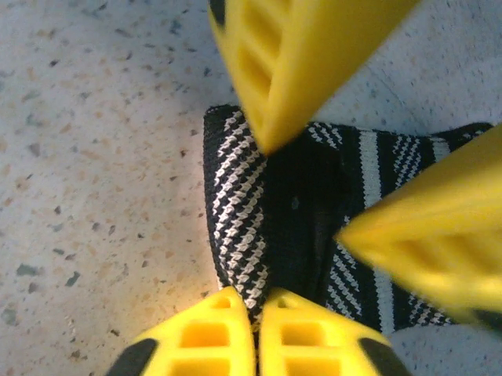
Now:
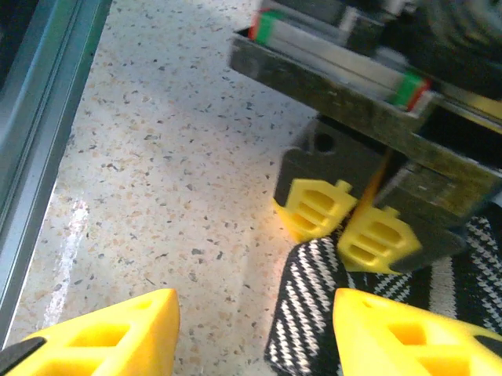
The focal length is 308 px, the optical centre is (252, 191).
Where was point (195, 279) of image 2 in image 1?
[18, 319]
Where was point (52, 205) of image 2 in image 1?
out of view
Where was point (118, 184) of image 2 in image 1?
out of view
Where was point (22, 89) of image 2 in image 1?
out of view
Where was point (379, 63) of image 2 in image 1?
out of view
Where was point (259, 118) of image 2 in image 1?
[187, 54]
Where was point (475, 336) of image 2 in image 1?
on the gripper
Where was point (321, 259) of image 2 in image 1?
moved
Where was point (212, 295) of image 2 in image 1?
[47, 348]
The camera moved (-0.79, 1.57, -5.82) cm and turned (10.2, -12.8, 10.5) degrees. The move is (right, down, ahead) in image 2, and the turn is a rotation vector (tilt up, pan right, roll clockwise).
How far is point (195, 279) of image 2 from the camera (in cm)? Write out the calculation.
In image 1: (18, 319)
Lens distortion: small
With the camera's turn undone = (18, 319) rotated by (-10.2, 12.8, -10.5) degrees = (125, 402)
Disparity in y = 402 - 279 = 123 px
Pixels from centre = 402 - 191 = 211 px
Depth = (focal length * move down - pixels from centre * move ahead) / disparity = (308 * 1.57 - 211 * (-5.82)) / 123 = (483.56 - (-1228.02)) / 123 = 1711.58 / 123 = 13.9 cm
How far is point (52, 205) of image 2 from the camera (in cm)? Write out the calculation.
In image 1: out of view, so can't triangulate
Depth ~ 13.6 cm
